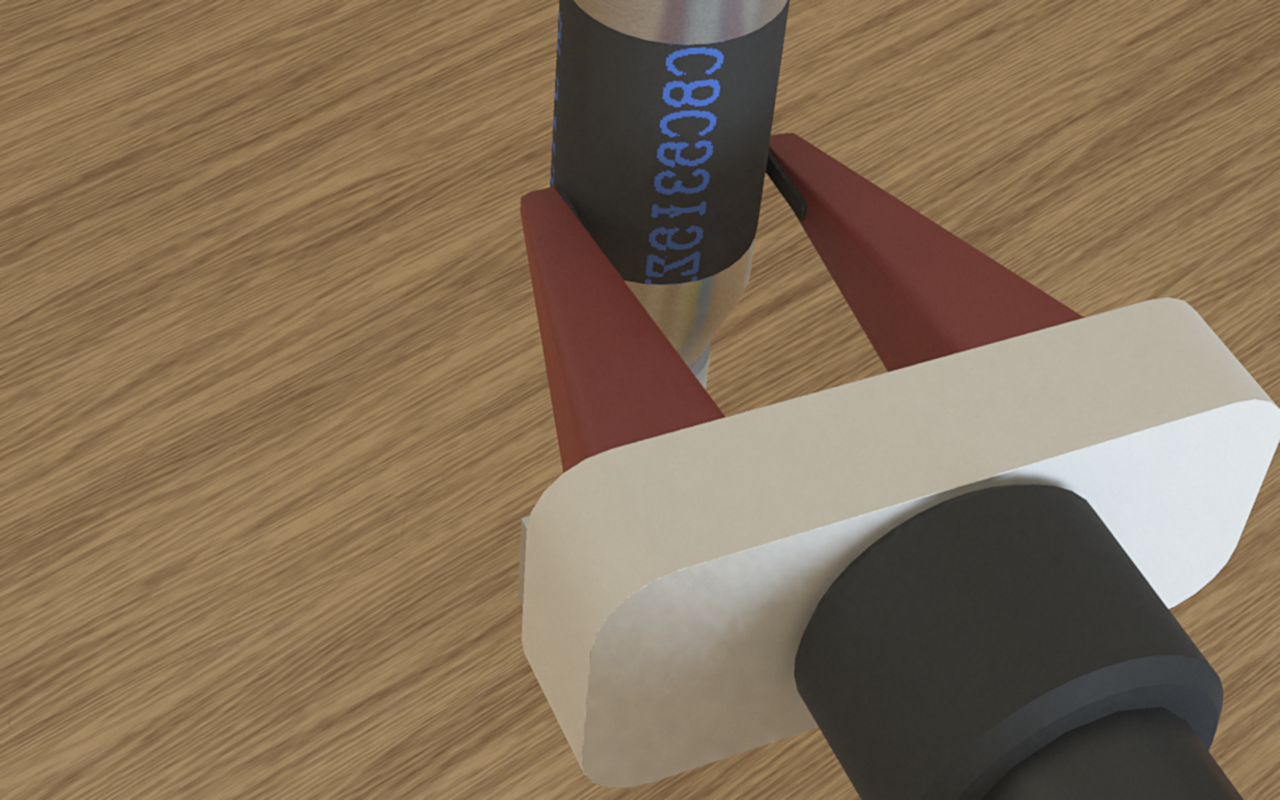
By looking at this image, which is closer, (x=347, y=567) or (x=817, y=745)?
(x=817, y=745)

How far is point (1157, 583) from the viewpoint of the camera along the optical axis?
0.39 meters

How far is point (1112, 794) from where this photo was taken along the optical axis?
316mm

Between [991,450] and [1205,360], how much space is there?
0.04m

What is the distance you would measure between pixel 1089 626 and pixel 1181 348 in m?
0.07

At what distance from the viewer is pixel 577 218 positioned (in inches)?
16.49

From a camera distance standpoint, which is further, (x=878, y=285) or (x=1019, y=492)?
(x=878, y=285)

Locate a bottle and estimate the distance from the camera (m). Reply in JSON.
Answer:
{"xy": [669, 147], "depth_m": 0.405}

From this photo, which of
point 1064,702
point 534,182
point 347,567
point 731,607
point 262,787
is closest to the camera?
point 1064,702

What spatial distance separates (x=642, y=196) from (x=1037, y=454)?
101 mm

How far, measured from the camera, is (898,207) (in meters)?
0.42

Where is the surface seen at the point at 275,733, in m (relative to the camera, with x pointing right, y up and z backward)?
(-0.125, -0.114, -0.751)

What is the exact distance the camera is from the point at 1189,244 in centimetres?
92.1

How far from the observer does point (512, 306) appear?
2.934 ft

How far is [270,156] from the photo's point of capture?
3.143ft

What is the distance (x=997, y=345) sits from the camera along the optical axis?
367 millimetres

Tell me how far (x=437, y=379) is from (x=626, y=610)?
54.3 centimetres

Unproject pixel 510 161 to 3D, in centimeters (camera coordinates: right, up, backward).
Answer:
(-5.6, 10.4, -95.6)
